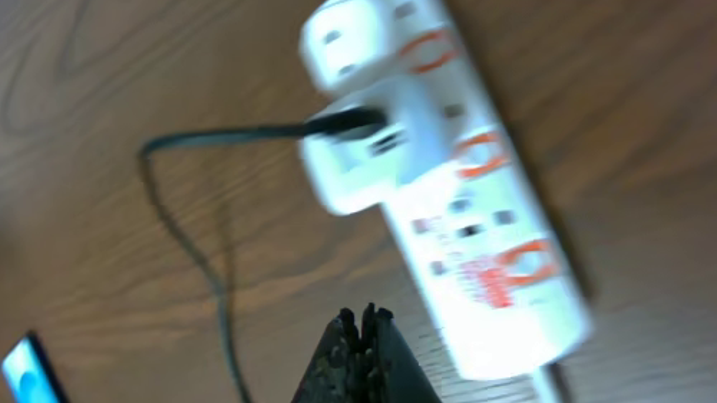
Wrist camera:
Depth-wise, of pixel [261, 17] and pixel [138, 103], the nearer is pixel [261, 17].
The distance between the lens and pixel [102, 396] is 42.1 cm.
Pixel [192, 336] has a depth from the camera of 35.5 cm.
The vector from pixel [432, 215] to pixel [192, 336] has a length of 22.8 cm.
